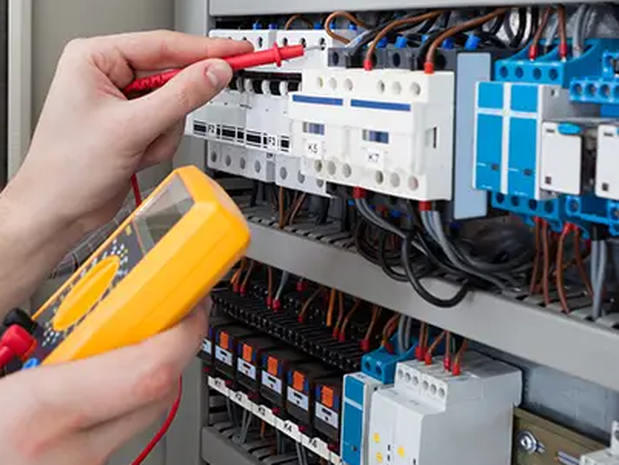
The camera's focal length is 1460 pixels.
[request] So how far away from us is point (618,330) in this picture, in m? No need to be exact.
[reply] 0.84 m
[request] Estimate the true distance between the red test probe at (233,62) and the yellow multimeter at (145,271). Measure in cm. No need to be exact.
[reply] 28 cm
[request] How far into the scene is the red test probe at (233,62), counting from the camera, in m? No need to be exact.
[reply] 0.99 m
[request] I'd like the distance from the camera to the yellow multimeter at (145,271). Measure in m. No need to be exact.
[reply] 0.75 m
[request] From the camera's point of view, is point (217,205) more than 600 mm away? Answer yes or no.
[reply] Yes
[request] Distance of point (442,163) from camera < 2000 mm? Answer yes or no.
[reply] Yes
